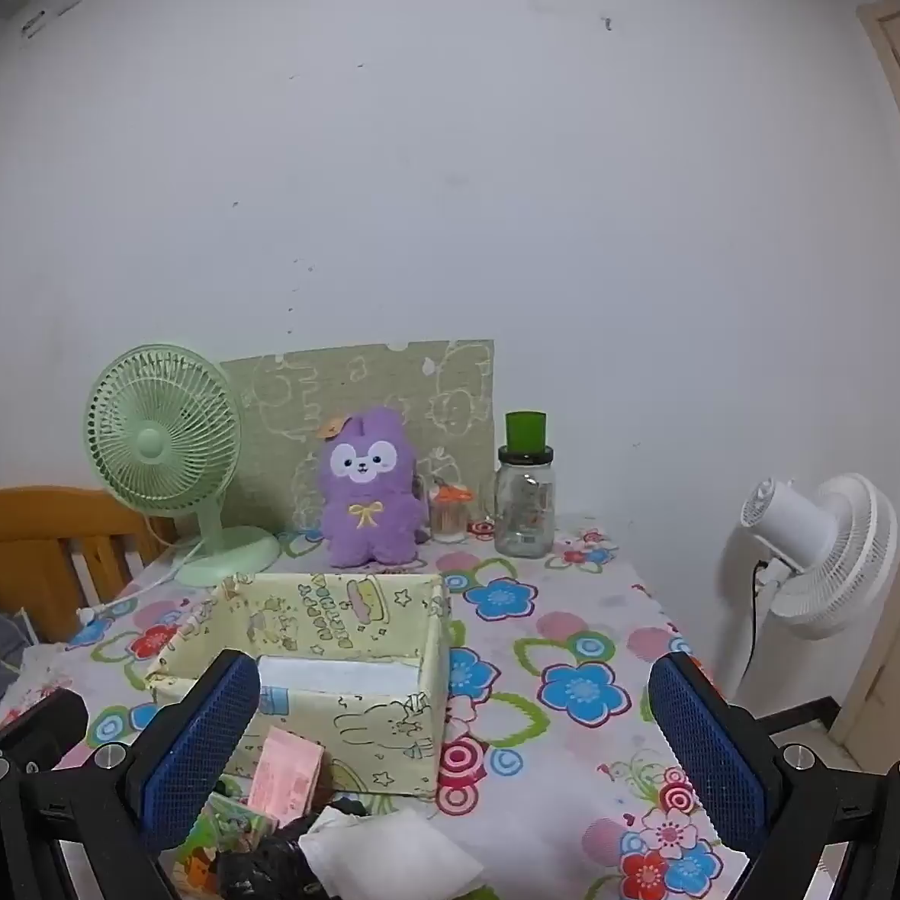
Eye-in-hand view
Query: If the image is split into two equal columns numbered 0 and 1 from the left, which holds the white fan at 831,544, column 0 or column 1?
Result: column 1
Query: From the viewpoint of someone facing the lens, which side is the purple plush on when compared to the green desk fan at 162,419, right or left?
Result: left
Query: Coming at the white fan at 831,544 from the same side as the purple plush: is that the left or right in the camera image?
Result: left
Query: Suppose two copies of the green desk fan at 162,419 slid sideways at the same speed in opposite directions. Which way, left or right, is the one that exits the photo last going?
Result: right
